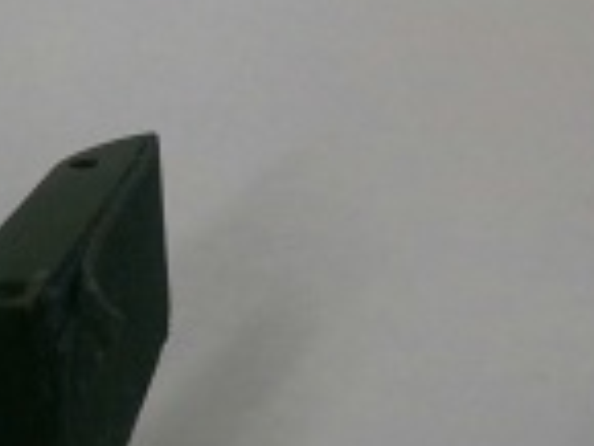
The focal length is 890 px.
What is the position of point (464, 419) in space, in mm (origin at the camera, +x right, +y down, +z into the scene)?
(31, 36, 164)

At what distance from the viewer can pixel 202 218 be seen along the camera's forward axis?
0.17 meters

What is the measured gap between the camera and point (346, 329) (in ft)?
0.55

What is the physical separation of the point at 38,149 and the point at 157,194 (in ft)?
0.22

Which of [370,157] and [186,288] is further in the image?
[370,157]

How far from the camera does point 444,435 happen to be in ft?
0.53

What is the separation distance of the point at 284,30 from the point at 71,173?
0.374 feet

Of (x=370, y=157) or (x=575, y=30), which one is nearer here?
(x=370, y=157)

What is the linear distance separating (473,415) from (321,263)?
4.0cm

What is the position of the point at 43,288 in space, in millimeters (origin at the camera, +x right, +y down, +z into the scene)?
(-20, 5, 73)

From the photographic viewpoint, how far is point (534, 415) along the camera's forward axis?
6.65 inches

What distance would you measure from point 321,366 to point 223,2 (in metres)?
0.09

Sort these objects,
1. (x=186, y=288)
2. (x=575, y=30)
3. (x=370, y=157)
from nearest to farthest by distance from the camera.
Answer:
(x=186, y=288)
(x=370, y=157)
(x=575, y=30)

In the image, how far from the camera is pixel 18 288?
0.07 m

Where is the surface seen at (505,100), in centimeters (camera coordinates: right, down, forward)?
(5.0, -2.9, 21.0)

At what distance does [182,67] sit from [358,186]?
0.04 metres

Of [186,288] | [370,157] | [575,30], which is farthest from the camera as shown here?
[575,30]

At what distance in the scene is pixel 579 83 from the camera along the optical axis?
22.1 centimetres

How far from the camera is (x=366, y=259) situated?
175mm

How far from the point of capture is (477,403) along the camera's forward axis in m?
0.17

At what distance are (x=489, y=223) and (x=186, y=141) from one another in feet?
0.22

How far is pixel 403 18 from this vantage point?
0.21 metres

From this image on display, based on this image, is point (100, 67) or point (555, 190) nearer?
point (100, 67)
